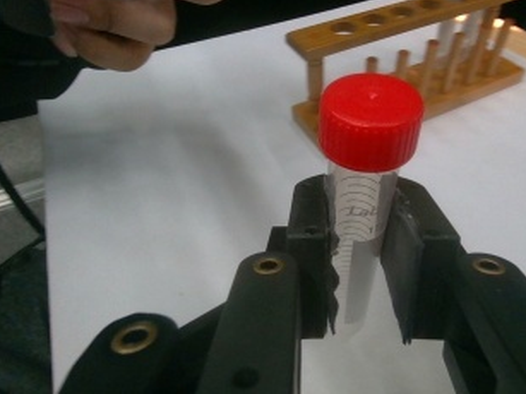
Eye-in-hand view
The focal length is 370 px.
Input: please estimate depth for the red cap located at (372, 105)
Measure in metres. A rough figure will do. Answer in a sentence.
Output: The red cap located at (372, 105) lies at roughly 0.06 metres from the camera.
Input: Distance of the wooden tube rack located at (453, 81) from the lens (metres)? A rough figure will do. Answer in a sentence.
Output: From where the picture was taken, the wooden tube rack located at (453, 81) is about 0.36 metres away.
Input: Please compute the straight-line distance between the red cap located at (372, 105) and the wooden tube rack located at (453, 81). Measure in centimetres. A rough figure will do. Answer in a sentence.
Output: Measured point to point, the red cap located at (372, 105) and the wooden tube rack located at (453, 81) are 34 centimetres apart.
